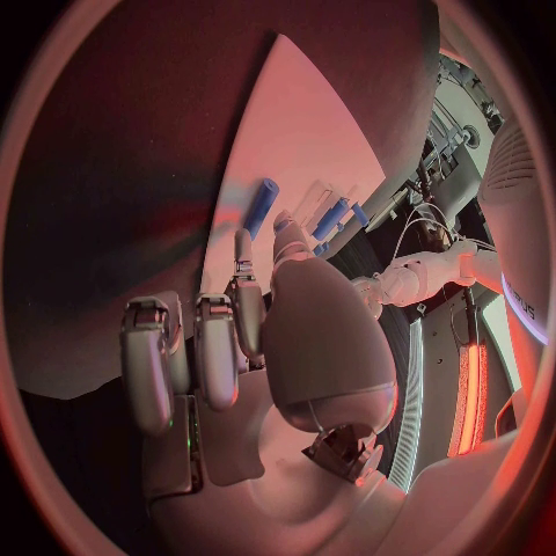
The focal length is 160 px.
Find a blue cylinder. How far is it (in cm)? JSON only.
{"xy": [341, 209], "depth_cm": 18.4}
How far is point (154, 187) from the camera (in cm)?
6.8
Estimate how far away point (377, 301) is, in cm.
35.8
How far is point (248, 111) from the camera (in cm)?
6.6
